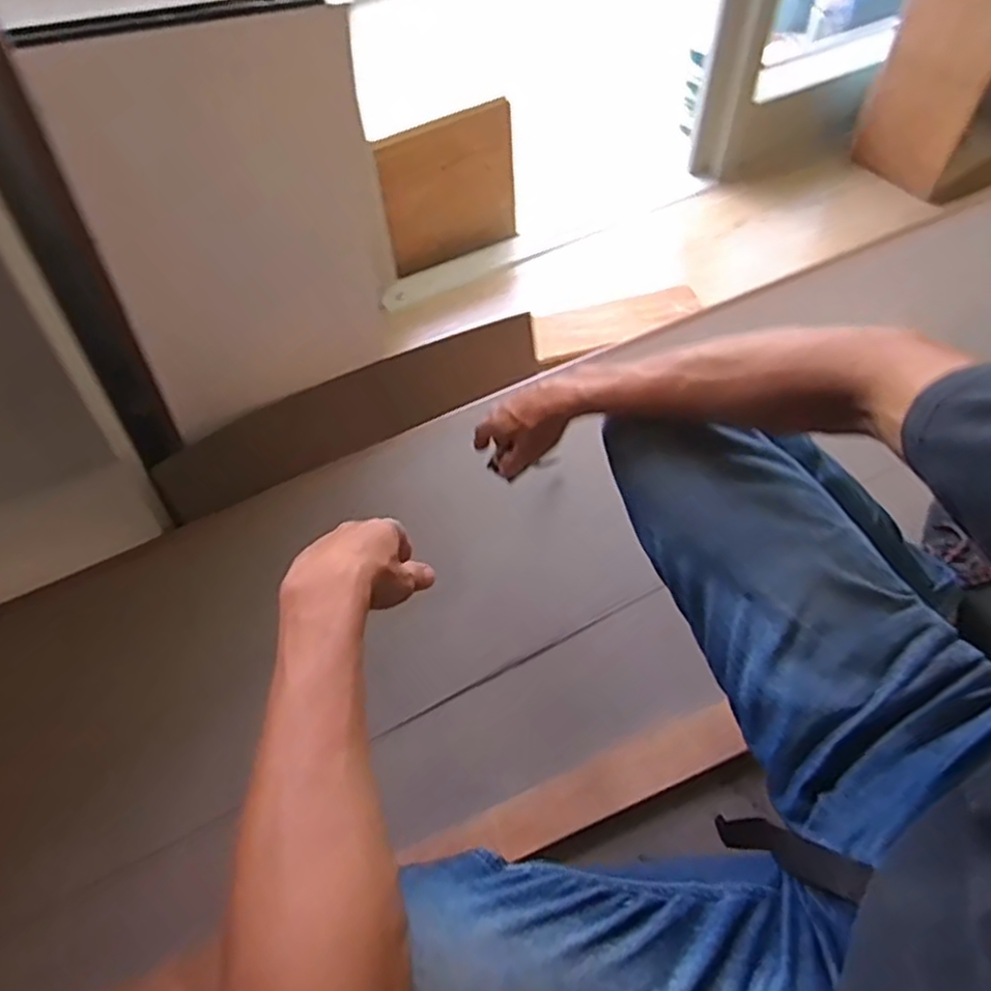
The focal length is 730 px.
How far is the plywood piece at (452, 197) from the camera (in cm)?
148.1
